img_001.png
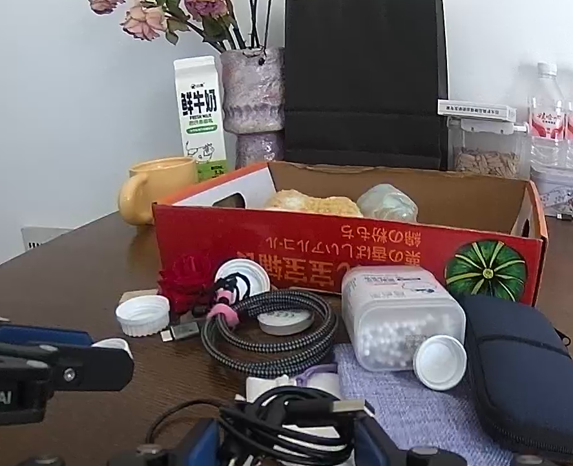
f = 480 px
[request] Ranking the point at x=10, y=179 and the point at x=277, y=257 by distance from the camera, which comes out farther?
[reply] I'd go with the point at x=10, y=179.
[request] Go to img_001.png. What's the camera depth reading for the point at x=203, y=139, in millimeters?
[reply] 790 mm, roughly.
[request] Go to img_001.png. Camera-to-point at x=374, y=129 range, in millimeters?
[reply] Maybe 716 mm.
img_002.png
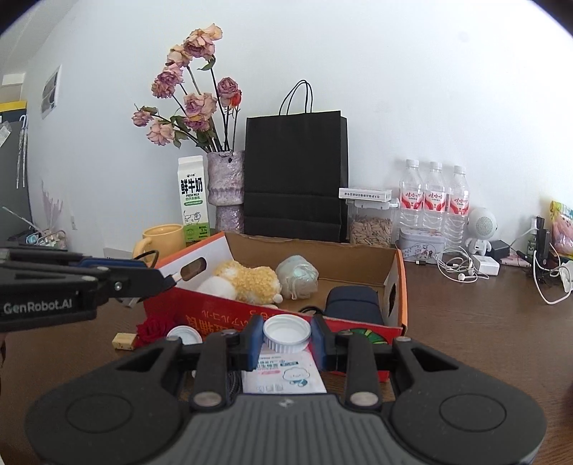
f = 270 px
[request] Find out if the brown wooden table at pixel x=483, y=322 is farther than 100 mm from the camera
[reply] yes
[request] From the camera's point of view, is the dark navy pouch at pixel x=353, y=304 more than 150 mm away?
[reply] yes
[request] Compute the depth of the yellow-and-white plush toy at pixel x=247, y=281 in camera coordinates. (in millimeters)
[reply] The camera is 355 mm from the yellow-and-white plush toy at pixel x=247, y=281.
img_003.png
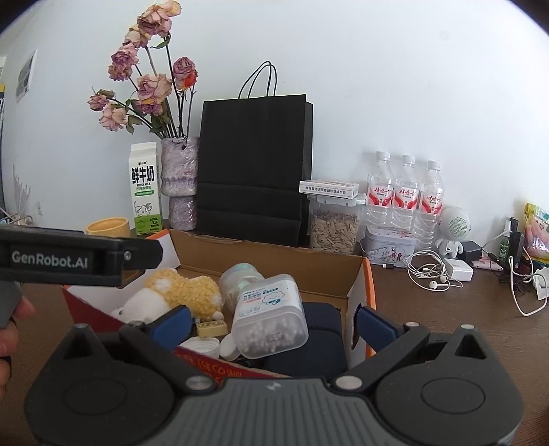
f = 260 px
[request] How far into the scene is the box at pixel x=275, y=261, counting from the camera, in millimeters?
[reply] 371 mm, roughly.
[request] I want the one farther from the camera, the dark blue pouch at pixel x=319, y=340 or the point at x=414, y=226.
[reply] The point at x=414, y=226 is farther.
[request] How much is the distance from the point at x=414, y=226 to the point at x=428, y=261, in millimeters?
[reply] approx 90 mm
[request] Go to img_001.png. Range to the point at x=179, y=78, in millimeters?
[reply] It's roughly 758 mm from the lens.
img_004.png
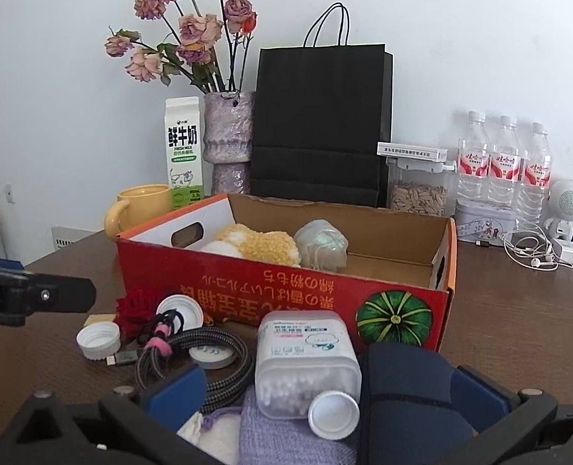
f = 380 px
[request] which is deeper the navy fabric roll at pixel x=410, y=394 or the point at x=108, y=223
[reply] My answer is the point at x=108, y=223.
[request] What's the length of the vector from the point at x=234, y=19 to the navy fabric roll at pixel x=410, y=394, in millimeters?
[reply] My estimate is 636 mm.
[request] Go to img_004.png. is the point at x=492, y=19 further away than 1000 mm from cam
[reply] no
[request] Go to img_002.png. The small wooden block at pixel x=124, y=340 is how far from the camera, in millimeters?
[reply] Around 270 mm.
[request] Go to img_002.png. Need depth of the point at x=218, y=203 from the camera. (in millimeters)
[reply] The camera is 681 mm from the point at x=218, y=203.
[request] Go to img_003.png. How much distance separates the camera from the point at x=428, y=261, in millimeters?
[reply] Approximately 473 mm.
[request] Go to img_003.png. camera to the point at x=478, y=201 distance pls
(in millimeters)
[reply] Maybe 483 mm.
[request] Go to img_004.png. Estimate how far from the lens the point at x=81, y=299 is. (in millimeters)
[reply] The camera is 185 mm from the point at x=81, y=299.
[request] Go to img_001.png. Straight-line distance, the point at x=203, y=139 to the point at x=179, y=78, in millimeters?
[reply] It comes to 113 mm.
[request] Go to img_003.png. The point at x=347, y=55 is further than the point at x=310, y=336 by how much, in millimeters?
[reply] Something like 235 mm.
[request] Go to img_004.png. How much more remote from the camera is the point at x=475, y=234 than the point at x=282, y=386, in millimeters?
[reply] Depth difference is 362 mm.
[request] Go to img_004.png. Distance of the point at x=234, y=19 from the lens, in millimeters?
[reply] The depth is 587 mm.
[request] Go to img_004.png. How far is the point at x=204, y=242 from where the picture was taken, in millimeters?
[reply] About 496 mm.
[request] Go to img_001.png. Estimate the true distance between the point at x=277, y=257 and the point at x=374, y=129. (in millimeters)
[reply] Estimated: 407 mm.
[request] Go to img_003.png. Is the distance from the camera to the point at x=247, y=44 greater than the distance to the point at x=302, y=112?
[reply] yes
